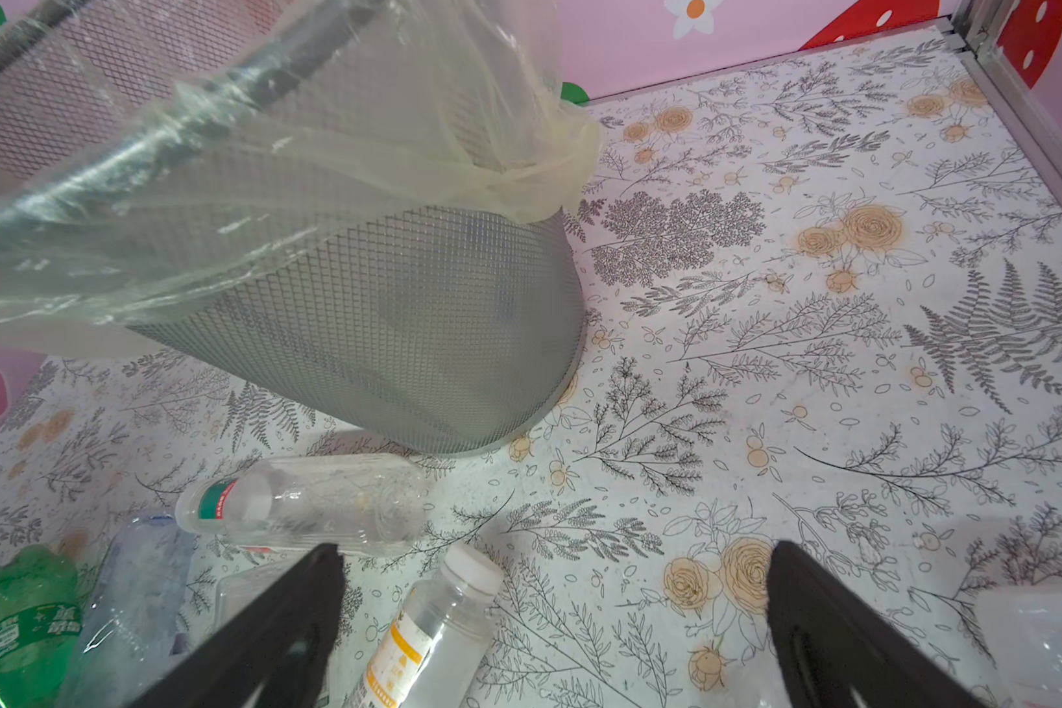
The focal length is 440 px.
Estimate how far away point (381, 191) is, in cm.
14.7
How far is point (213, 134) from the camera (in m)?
0.108
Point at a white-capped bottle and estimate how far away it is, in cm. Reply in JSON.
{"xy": [439, 637], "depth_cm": 25.1}
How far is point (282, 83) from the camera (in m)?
0.111
